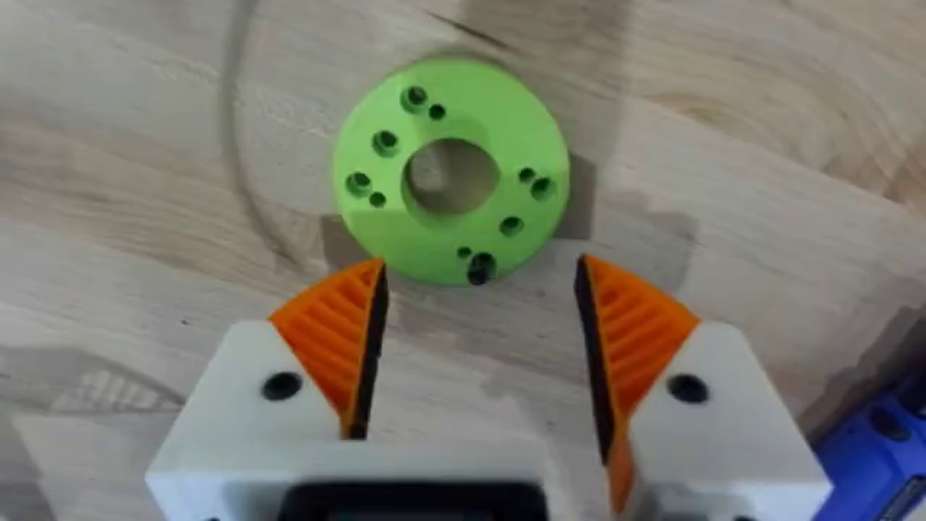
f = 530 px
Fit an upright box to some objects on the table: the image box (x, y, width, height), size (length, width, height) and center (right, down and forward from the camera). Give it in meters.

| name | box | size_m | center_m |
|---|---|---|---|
| green round disc | [333, 58, 237, 227] | [0.085, 0.084, 0.020] | [-0.004, -0.033, 0.206] |

